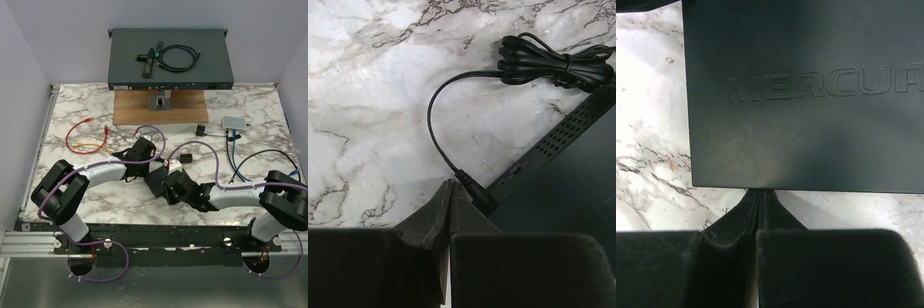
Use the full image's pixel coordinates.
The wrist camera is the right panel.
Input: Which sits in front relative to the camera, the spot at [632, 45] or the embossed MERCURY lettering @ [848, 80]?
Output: the embossed MERCURY lettering @ [848, 80]
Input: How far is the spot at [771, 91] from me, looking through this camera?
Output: 12.1 cm
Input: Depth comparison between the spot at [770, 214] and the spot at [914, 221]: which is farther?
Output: the spot at [914, 221]
